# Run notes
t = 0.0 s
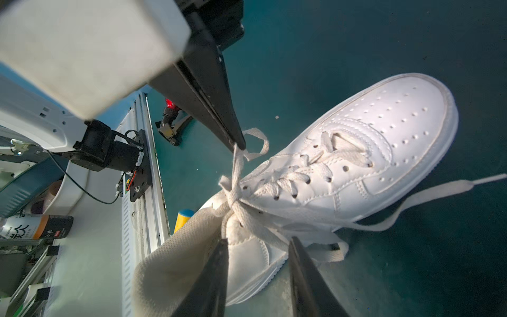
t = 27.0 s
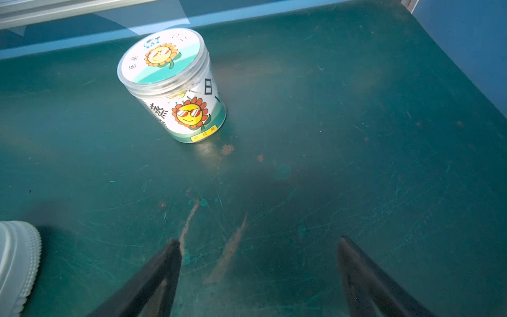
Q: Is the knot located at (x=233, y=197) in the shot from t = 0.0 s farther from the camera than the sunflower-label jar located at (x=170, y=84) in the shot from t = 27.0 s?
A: No.
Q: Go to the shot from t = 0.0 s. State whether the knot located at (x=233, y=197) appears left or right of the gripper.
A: Left.
